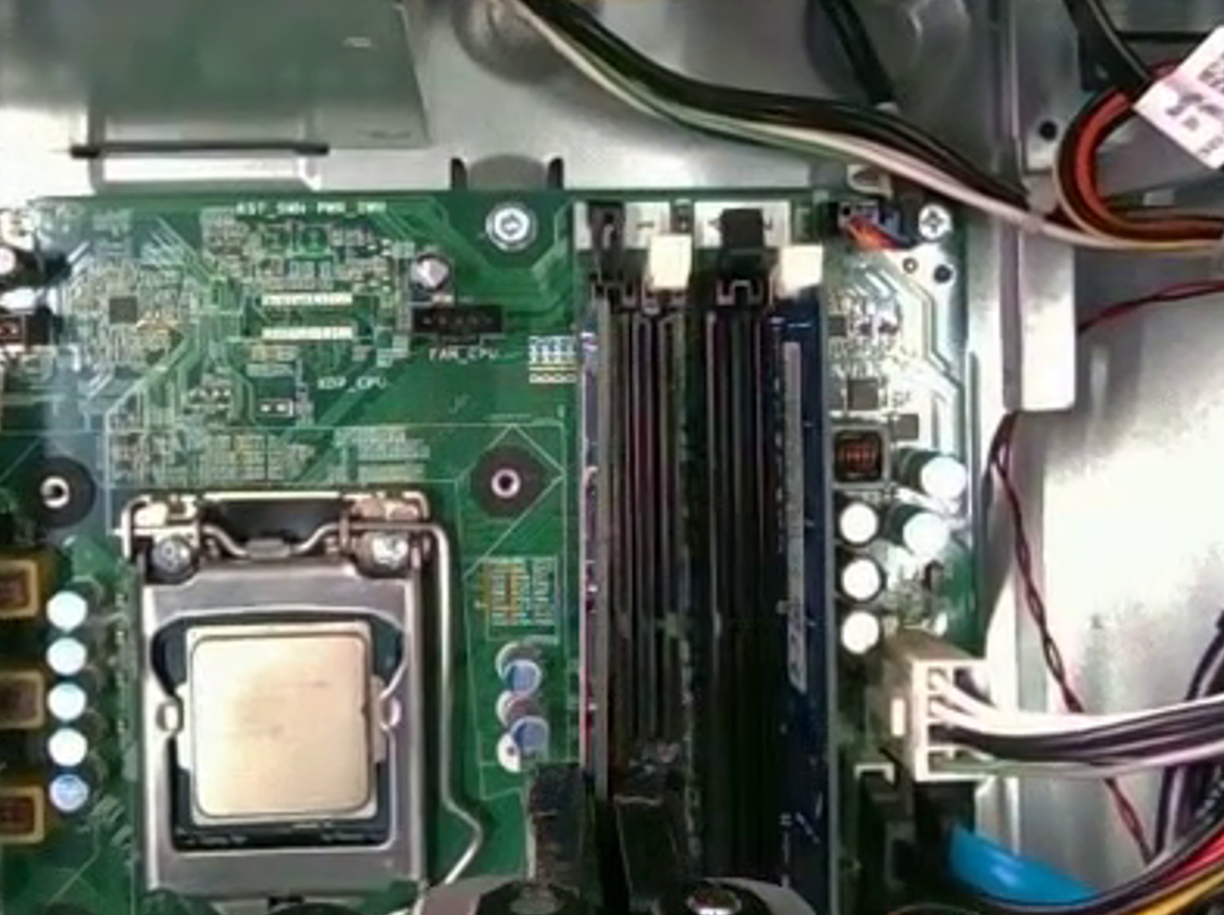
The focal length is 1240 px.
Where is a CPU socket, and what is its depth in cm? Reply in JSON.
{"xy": [284, 639], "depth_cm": 20.2}
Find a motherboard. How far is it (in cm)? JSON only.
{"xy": [82, 580], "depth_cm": 20.4}
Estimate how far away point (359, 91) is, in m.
0.168
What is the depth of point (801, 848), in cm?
19.4
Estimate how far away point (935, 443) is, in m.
0.212
